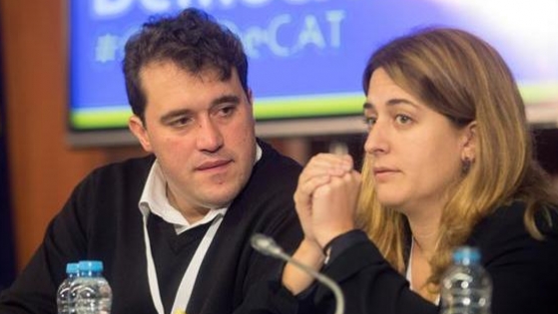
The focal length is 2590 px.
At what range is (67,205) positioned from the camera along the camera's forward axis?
6.80 metres

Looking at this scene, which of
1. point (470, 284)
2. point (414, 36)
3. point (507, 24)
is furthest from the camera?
point (507, 24)

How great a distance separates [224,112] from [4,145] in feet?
12.2

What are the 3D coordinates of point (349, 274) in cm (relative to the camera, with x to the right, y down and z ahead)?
(13, 22, 491)

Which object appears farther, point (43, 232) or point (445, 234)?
point (43, 232)

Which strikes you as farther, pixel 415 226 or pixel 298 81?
pixel 298 81

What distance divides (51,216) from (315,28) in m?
2.09

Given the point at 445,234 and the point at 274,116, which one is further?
the point at 274,116

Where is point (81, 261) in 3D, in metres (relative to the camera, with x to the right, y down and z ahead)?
(-0.46, 0.24, 5.98)

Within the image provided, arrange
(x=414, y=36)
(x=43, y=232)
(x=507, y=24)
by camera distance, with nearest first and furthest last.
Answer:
(x=414, y=36)
(x=507, y=24)
(x=43, y=232)

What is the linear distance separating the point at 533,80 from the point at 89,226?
2032 mm

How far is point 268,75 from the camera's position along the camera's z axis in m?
8.82

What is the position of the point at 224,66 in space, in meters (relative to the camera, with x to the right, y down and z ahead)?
(-0.13, -0.22, 6.22)

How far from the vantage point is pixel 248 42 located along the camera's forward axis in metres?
8.90

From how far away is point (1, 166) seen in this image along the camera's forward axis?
9780 mm

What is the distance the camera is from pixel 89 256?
6521 mm

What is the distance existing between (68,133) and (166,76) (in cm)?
315

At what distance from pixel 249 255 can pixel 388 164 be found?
0.66 meters

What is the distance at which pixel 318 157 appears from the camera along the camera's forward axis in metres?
5.34

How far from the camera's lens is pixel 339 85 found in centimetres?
860

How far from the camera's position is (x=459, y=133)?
5441 mm

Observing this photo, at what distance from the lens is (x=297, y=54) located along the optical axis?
28.7 ft

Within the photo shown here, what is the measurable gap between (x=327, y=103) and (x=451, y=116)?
3.24 m
